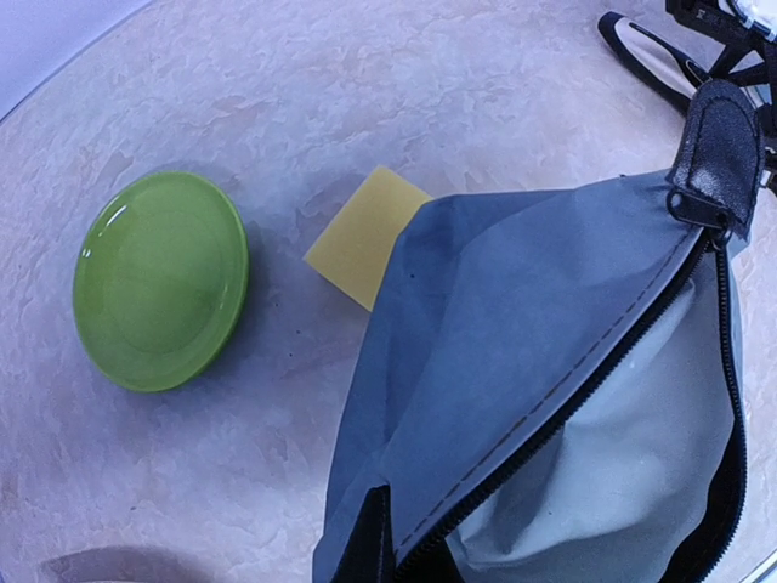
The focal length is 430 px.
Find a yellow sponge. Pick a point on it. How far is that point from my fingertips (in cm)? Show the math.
Where the fingertips would meet: at (394, 504), depth: about 9.4 cm
Yellow sponge: at (352, 252), depth: about 22.8 cm
Forward = object depth - fingertip depth = 22.8 - 9.4 = 13.4 cm
Right of the fingertips: about -2.1 cm
Down from the fingertips: about -7.2 cm
Straight-line distance = sqrt(forward^2 + right^2 + down^2) = sqrt(13.4^2 + (-2.1)^2 + (-7.2)^2) = 15.4 cm
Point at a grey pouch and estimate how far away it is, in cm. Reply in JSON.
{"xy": [543, 424], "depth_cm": 7.5}
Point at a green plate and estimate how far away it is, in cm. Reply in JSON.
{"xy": [160, 282], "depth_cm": 26.5}
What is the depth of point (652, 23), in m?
0.27
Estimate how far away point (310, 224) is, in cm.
26.6
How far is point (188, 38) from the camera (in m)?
0.31
